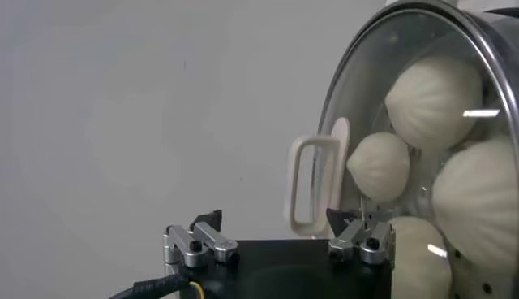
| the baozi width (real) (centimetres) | 7 |
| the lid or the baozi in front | baozi |
